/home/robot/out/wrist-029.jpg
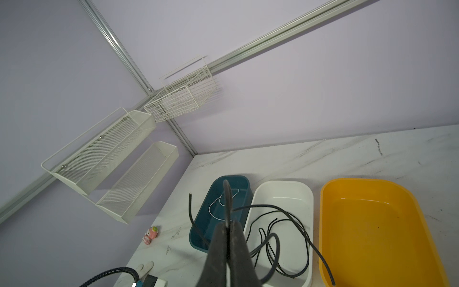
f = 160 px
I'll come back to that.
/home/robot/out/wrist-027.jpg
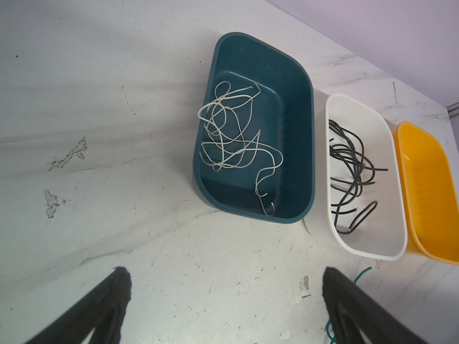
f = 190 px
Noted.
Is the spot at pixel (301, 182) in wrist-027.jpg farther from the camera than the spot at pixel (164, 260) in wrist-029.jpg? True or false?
false

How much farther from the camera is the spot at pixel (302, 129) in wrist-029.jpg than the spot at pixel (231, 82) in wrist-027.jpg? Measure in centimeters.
32.6cm

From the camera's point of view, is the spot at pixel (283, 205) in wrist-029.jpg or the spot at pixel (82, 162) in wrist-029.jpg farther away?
the spot at pixel (82, 162) in wrist-029.jpg

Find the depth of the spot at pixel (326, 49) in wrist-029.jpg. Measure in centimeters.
46.2cm

